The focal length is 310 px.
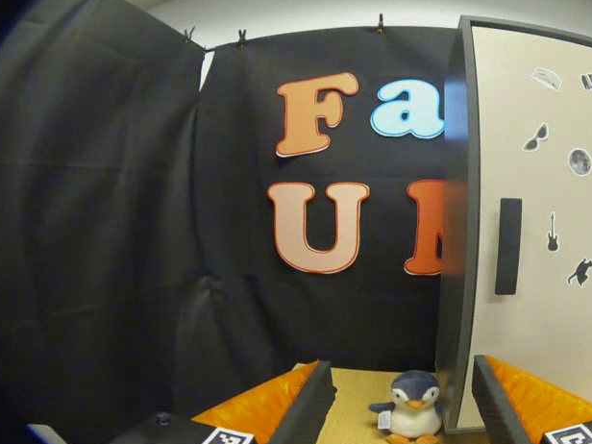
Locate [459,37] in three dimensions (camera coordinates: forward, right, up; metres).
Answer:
(0.396, 0.255, 0.383)

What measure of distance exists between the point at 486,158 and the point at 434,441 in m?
0.705

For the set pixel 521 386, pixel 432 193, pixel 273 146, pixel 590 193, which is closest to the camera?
pixel 521 386

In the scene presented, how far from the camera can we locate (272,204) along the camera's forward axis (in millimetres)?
1038

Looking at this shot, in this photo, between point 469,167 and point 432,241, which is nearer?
point 469,167

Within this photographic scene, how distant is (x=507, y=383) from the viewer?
9.3cm

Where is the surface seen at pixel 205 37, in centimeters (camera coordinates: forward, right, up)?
(119.5, -53.1, 97.1)

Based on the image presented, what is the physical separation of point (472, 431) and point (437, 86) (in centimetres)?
113.2

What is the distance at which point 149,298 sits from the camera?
872mm

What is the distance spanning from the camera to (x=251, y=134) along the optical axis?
107.5 cm

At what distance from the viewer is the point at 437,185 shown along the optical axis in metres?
0.825

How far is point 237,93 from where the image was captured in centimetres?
109.9

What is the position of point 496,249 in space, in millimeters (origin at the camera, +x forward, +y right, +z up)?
(364, 278, -46)

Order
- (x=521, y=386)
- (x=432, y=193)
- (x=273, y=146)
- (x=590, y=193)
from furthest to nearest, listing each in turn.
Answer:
(x=273, y=146) > (x=432, y=193) > (x=590, y=193) > (x=521, y=386)

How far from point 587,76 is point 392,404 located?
0.862 meters

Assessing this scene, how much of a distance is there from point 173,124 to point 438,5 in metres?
1.183

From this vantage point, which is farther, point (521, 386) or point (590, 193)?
point (590, 193)

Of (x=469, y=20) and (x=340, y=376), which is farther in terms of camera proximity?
(x=340, y=376)

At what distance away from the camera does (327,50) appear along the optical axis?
1.017 meters

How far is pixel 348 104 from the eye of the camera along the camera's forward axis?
97.1 cm

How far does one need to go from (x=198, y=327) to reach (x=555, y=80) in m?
1.214

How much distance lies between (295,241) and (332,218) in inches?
5.85

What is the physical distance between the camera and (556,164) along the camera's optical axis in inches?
12.65
